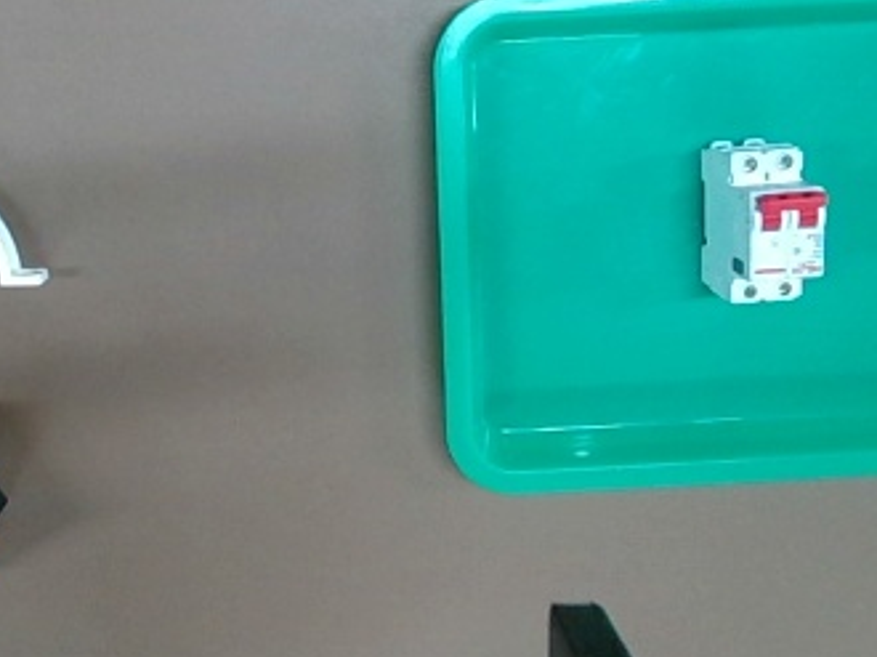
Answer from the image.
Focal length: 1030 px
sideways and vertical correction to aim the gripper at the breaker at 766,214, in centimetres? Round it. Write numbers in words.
twenty-three centimetres to the right, then four centimetres up
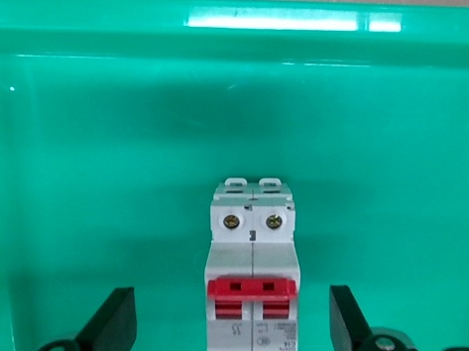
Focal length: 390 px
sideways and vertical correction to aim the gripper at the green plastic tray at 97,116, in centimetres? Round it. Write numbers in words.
seven centimetres to the left, then eight centimetres up
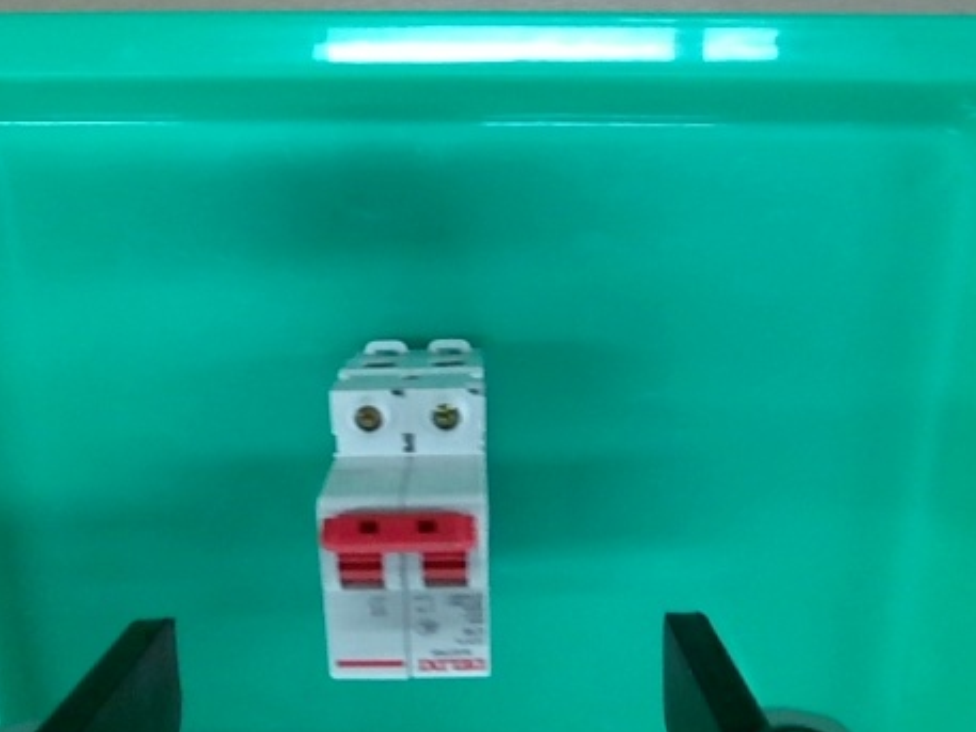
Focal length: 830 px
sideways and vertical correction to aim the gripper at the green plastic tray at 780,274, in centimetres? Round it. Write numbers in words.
nine centimetres to the right, then seven centimetres up
